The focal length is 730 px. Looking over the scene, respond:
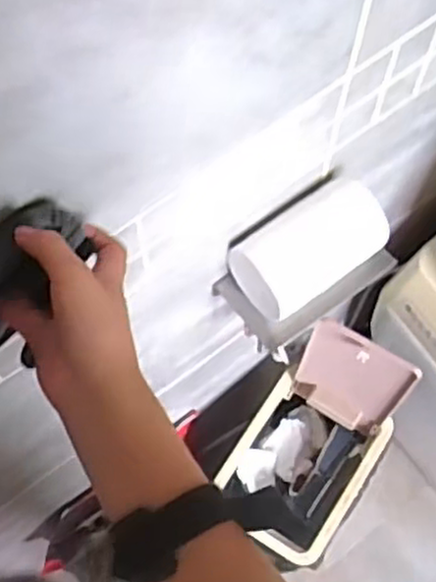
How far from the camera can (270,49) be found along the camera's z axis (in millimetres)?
490

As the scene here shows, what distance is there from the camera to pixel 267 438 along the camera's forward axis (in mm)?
1120

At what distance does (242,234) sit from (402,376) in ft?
1.107

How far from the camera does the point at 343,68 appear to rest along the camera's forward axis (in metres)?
0.579

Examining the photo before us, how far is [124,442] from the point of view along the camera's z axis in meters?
0.362

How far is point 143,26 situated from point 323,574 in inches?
44.80

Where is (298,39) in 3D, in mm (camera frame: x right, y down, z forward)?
(52, -162, 502)

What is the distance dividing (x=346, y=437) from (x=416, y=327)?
18.9 cm

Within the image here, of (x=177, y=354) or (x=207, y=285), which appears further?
(x=177, y=354)

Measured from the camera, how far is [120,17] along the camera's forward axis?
375mm

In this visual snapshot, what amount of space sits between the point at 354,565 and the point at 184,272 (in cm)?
84.9

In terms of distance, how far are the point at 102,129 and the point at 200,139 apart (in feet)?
0.338

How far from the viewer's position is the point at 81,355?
1.231ft

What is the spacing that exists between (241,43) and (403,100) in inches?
11.35

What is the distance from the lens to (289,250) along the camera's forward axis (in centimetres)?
69.6

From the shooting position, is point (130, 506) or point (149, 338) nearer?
point (130, 506)

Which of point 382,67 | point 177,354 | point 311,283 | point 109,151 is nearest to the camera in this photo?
point 109,151

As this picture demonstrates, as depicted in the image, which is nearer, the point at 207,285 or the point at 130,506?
the point at 130,506

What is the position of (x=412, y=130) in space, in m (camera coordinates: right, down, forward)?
(0.196, -0.160, 0.771)

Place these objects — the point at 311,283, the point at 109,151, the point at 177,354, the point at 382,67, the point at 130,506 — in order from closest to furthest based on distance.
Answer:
1. the point at 130,506
2. the point at 109,151
3. the point at 382,67
4. the point at 311,283
5. the point at 177,354

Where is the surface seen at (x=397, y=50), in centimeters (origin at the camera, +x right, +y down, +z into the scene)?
(14.3, -19.1, 62.1)

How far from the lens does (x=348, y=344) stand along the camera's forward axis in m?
0.930

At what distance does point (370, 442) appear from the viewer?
1043 mm
